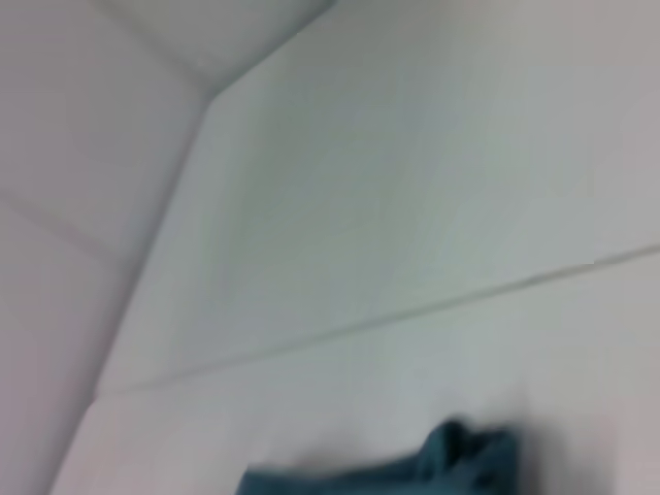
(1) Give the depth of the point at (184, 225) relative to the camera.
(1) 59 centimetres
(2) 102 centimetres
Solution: 2
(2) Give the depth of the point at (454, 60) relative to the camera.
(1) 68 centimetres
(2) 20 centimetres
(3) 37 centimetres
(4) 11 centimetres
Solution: 1
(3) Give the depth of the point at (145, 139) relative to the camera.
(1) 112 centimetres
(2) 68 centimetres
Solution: 1
